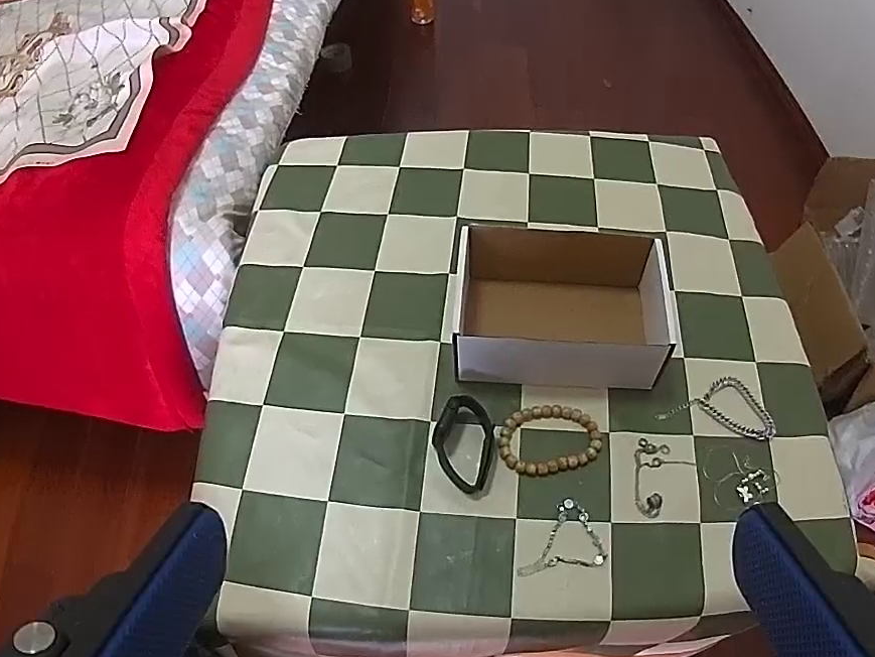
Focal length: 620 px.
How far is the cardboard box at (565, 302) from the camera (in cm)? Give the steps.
True span ≈ 14.3 cm
Opposite edges: (560, 385), (570, 230)
Span in pixels = sqrt((570 - 560)^2 + (385 - 230)^2) = 155 px
Depth = focal length * true span / span in pixels = 620 * 14.3 / 155 = 57.2 cm
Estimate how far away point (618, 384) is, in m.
0.53
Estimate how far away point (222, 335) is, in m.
0.57
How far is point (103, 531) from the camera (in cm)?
86.2
